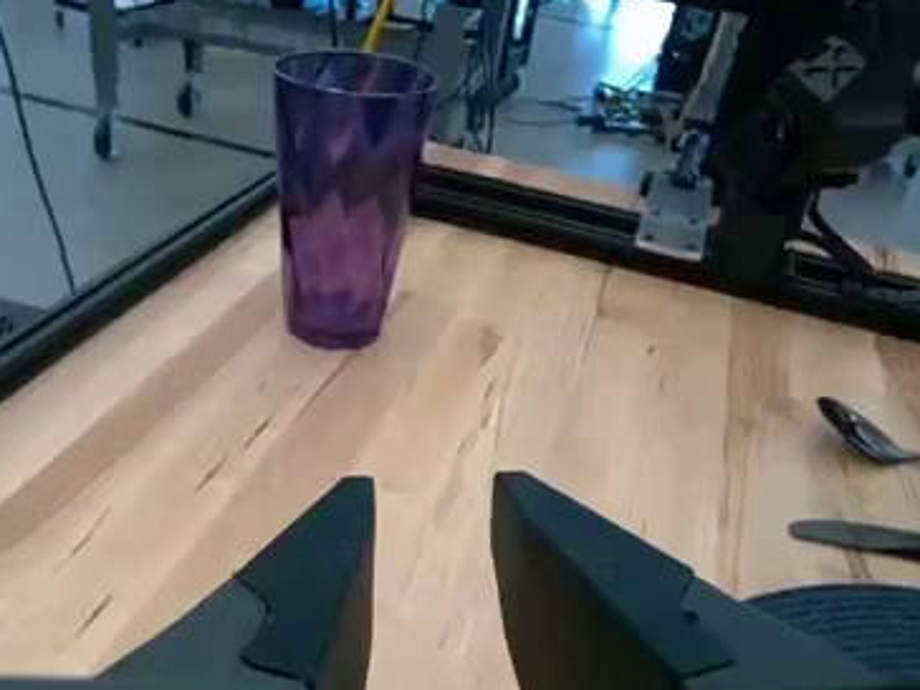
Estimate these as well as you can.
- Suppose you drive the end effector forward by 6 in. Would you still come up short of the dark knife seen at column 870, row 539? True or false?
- true
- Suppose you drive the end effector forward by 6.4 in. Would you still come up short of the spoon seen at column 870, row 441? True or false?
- true
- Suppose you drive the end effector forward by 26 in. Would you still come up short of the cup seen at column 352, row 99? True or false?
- false
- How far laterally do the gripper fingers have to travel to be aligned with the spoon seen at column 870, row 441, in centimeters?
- right by 27.7 cm
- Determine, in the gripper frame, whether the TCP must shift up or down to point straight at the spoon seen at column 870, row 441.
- down
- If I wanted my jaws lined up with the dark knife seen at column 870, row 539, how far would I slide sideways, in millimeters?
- right by 241 mm
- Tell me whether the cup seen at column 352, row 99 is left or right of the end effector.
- left
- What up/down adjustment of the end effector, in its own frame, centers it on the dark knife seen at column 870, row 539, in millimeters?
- down by 160 mm
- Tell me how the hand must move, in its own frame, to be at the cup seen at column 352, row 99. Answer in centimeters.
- left by 1.7 cm, up by 4.5 cm, forward by 33.2 cm
